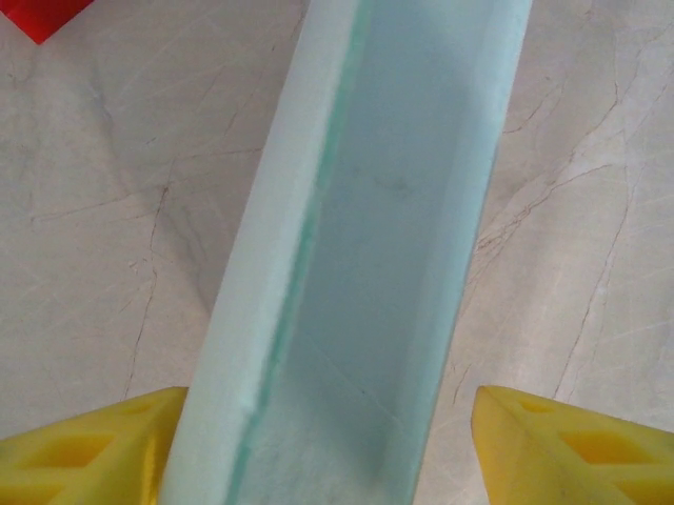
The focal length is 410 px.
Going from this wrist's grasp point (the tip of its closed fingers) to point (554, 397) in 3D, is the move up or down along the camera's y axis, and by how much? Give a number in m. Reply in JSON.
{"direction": "down", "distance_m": 0.024}

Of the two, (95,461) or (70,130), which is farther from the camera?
(70,130)

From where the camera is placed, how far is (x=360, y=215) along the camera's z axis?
0.072 m

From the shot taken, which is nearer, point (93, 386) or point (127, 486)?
point (127, 486)

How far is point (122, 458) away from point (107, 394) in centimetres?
12.2

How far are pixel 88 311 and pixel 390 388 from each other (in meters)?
0.149

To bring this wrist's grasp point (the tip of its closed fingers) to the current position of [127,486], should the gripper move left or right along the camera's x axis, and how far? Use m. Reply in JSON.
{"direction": "left", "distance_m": 0.033}

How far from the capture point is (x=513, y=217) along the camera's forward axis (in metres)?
0.179

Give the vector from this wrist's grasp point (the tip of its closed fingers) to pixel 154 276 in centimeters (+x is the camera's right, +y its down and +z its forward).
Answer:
(-7.5, -2.6, 8.0)

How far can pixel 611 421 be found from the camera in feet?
0.235

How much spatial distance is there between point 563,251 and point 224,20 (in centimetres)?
18.3

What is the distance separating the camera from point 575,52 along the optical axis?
18.9 cm

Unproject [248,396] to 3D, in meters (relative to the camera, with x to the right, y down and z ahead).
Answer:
(-0.013, 0.023, 0.066)

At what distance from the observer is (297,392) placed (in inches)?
2.63

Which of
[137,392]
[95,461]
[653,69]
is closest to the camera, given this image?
[95,461]

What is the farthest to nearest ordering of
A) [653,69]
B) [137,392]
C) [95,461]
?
[653,69]
[137,392]
[95,461]

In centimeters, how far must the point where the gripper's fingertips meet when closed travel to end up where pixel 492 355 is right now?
10.3

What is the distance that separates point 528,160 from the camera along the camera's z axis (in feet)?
0.597

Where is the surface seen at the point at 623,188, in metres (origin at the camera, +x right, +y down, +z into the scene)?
(0.130, -0.029, 0.181)

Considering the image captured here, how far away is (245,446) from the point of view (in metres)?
0.064

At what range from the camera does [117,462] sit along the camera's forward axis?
62 millimetres

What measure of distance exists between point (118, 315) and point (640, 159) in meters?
0.237

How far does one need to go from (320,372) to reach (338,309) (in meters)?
0.011

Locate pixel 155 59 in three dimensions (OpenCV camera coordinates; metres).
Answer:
(-0.079, -0.088, 0.185)

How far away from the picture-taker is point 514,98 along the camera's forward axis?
186 mm

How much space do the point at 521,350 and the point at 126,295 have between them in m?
0.167

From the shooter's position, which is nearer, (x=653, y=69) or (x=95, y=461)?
(x=95, y=461)
